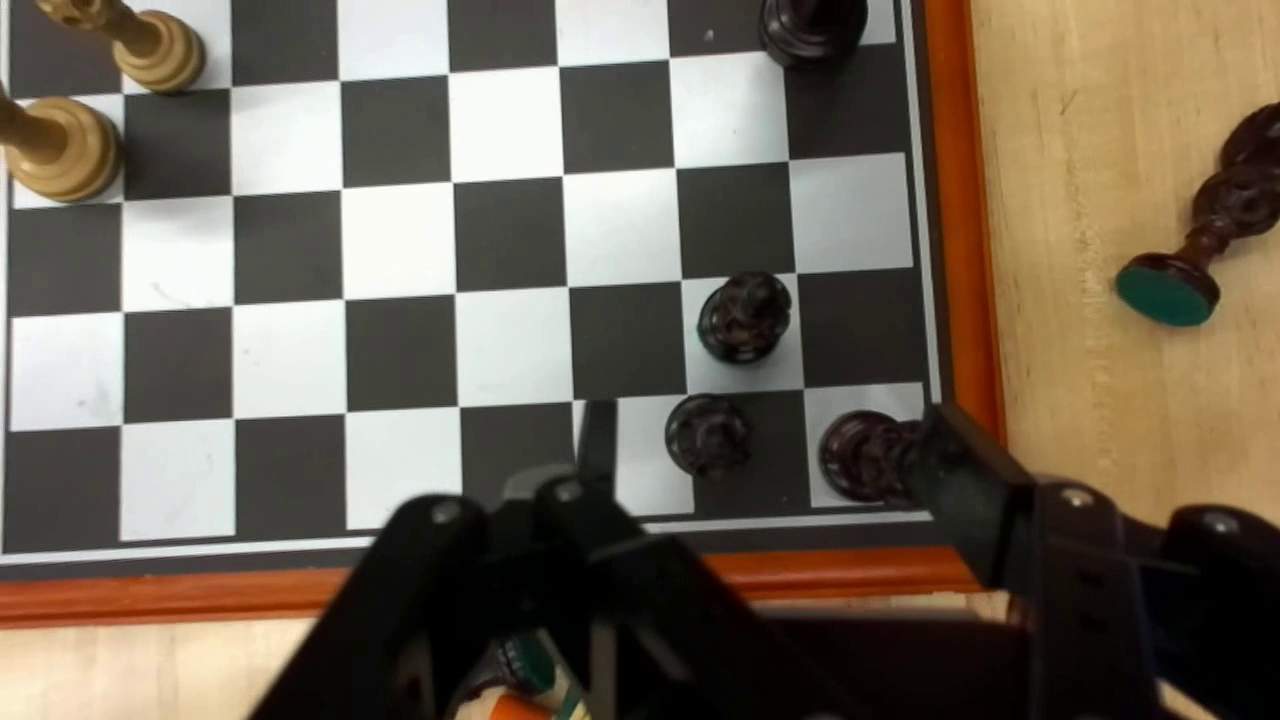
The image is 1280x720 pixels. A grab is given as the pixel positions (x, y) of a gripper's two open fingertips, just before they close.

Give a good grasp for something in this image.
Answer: [[624, 441], [794, 431]]

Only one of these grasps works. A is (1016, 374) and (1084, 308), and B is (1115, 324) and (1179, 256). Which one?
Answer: B

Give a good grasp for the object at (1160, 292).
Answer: [[1099, 332], [1193, 249]]

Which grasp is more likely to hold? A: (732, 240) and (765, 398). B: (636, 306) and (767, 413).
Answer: A

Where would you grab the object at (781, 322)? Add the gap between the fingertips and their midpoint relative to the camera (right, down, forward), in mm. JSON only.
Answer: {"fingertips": [[679, 318], [813, 321]], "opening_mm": 41, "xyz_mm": [33, -13, 228]}

